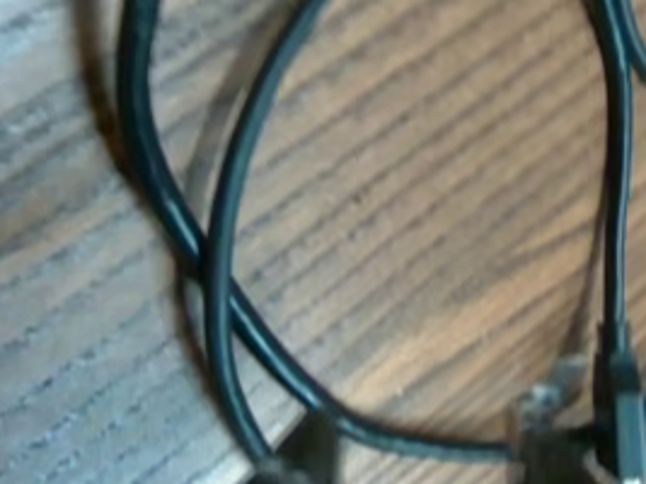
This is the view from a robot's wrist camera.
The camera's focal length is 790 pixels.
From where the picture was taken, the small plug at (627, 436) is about 177 millimeters away.
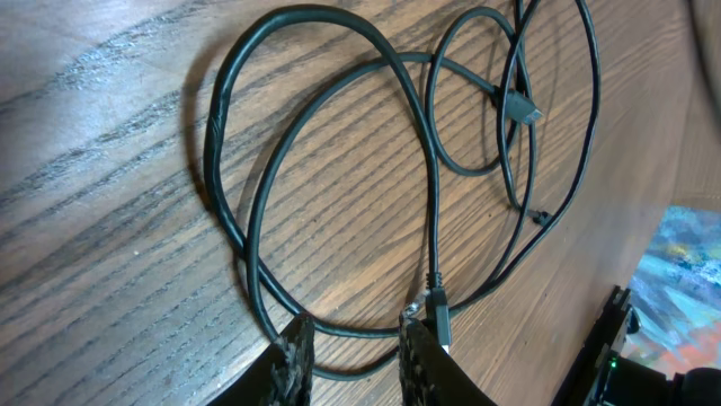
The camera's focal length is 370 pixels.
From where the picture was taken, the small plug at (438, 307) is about 186 millimeters away.
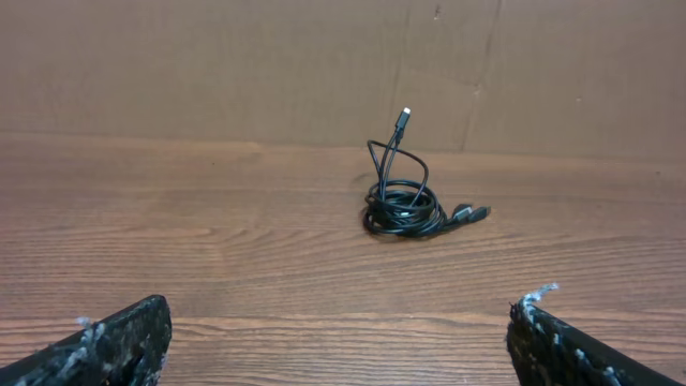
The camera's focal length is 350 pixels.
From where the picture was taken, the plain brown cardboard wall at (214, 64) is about 540 millimeters away.
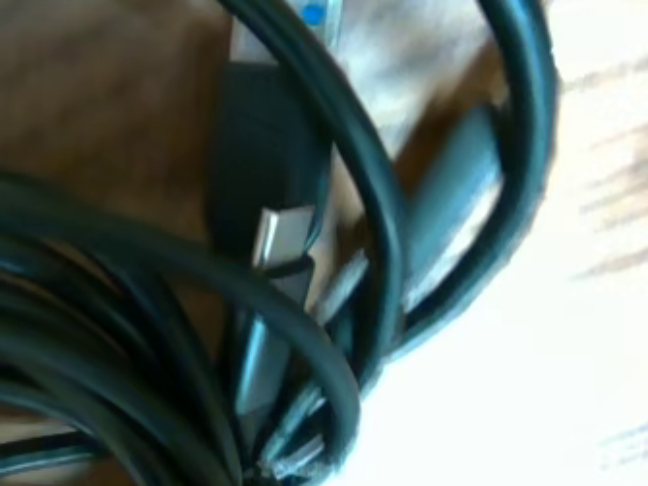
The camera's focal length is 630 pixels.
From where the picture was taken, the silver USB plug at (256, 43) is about 80 millimeters away.
